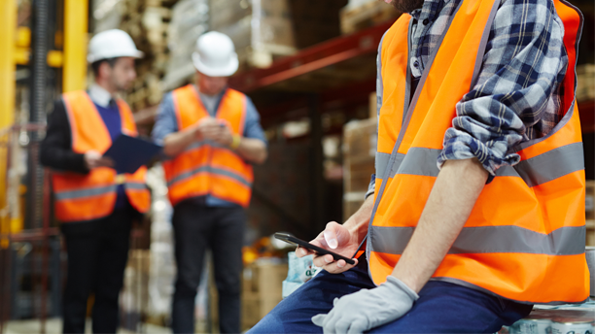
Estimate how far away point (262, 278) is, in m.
4.807
